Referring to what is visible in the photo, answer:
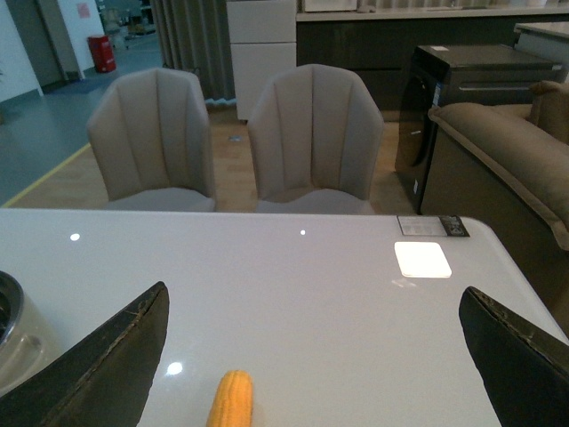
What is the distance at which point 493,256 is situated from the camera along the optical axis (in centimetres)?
66.3

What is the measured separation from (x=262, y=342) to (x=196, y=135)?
2.713ft

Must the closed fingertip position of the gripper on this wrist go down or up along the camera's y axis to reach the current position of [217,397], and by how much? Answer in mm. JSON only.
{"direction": "down", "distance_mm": 171}

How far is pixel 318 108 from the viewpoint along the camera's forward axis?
1130mm

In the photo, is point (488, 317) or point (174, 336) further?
point (174, 336)

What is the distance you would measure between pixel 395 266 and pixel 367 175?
55.1cm

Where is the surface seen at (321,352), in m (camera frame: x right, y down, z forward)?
(0.051, 0.187, 0.488)

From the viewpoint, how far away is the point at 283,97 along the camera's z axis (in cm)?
111.0

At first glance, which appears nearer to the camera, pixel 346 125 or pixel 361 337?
pixel 361 337

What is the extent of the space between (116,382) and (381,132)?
110.5 centimetres

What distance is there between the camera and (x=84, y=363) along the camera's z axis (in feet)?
0.224

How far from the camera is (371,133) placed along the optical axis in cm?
108.3

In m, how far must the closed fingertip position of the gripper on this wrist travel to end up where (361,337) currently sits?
0.448

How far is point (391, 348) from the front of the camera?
494 mm

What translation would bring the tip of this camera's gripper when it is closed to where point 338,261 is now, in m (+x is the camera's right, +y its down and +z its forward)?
(0.091, 0.058, 0.557)

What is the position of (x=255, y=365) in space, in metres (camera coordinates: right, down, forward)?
(-0.039, 0.195, 0.466)

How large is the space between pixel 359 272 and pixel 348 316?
0.107m

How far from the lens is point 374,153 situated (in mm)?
1107

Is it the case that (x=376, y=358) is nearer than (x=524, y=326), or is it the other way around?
(x=524, y=326)

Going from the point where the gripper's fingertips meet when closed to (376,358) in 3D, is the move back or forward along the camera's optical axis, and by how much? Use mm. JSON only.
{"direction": "forward", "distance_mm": 380}

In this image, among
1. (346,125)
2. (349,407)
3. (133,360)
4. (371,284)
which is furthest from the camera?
(346,125)

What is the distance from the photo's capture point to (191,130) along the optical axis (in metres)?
1.152

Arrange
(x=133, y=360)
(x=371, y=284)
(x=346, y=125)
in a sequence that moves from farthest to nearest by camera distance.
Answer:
(x=346, y=125)
(x=371, y=284)
(x=133, y=360)

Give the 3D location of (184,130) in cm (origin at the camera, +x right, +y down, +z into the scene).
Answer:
(-33.1, -28.8, 116.5)

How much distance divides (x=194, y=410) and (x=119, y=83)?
1.073 metres

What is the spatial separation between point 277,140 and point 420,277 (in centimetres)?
69.2

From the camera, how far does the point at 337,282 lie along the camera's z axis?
0.610 metres
